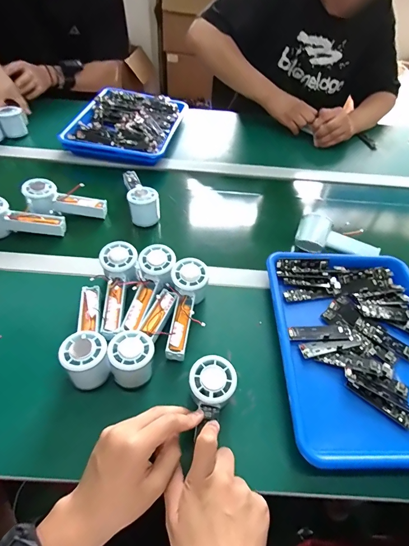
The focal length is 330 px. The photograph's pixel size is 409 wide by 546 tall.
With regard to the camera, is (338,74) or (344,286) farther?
(338,74)

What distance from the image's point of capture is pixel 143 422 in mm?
365

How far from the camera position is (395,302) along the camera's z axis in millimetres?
553

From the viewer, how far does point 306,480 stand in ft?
1.31

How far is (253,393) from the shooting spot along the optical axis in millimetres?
463

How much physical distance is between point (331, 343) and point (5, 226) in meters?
0.60

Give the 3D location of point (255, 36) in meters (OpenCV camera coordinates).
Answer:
(0.133, -0.622, 0.878)

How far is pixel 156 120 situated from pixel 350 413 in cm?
82.4

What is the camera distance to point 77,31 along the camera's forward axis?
1067 millimetres

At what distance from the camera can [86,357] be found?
0.41 metres

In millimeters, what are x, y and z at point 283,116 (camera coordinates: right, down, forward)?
(219, -432, 923)

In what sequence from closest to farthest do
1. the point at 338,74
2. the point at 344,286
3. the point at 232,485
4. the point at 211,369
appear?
the point at 232,485 → the point at 211,369 → the point at 344,286 → the point at 338,74

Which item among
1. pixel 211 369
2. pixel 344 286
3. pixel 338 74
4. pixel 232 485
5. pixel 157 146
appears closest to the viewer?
pixel 232 485

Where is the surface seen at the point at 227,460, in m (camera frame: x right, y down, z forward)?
(0.026, 0.208, 0.370)

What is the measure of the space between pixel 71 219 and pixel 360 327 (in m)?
0.57

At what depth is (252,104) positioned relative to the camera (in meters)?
1.01

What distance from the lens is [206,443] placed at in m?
0.34

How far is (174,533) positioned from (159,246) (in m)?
0.37

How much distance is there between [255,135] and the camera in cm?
108.3

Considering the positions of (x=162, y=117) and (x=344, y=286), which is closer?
(x=344, y=286)

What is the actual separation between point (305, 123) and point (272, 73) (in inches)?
7.55

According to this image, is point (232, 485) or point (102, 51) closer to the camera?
point (232, 485)

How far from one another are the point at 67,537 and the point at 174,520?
101mm
